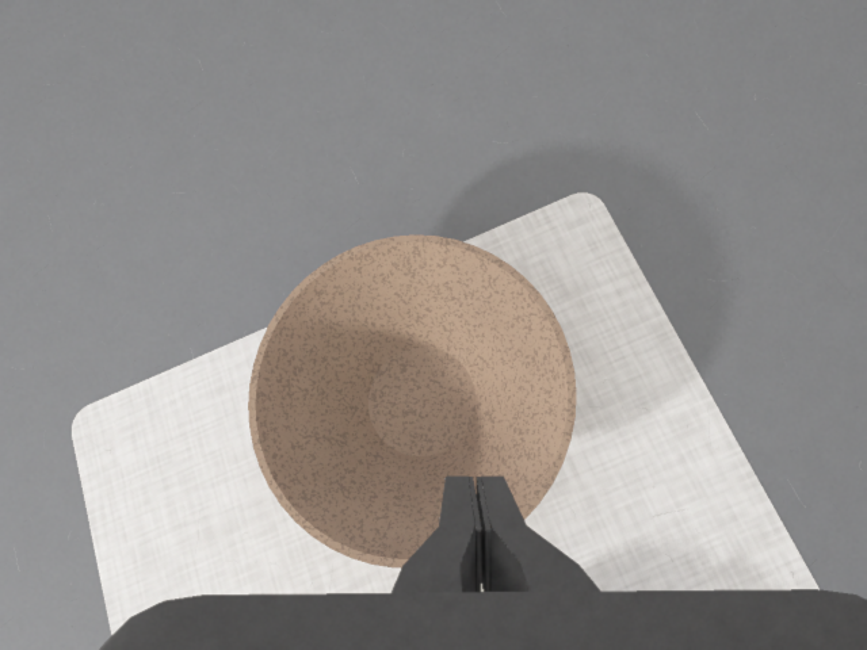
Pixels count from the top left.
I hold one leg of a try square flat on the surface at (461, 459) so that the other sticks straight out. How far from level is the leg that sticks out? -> 46°
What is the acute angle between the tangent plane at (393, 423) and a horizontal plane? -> 0°
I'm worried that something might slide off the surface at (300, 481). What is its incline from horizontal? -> 49°
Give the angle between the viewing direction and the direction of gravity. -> 16°
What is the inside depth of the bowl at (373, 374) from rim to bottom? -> 5 cm
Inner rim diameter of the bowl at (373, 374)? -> 16 cm
